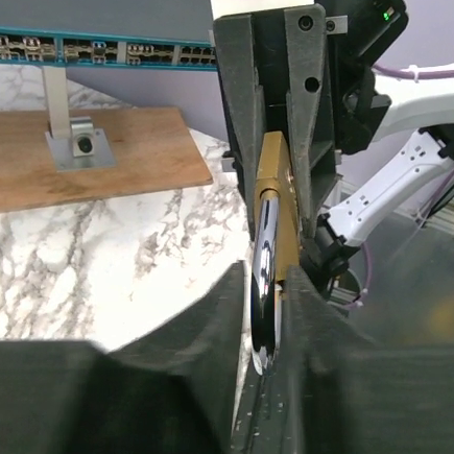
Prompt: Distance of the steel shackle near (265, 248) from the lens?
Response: 14.5 centimeters

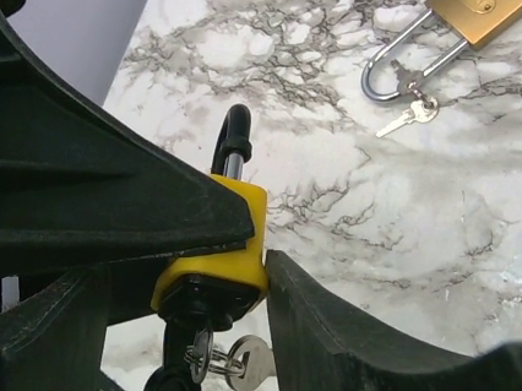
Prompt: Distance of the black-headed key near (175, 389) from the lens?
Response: 16.4 centimeters

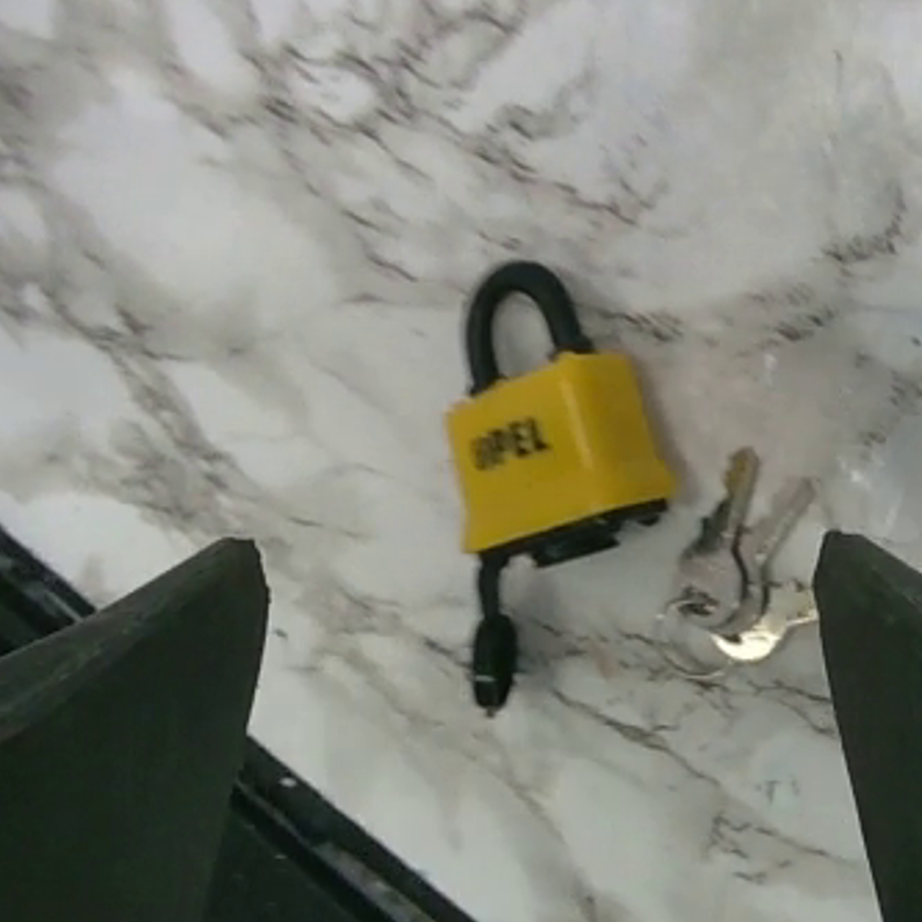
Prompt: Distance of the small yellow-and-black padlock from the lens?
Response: 22.6 centimeters

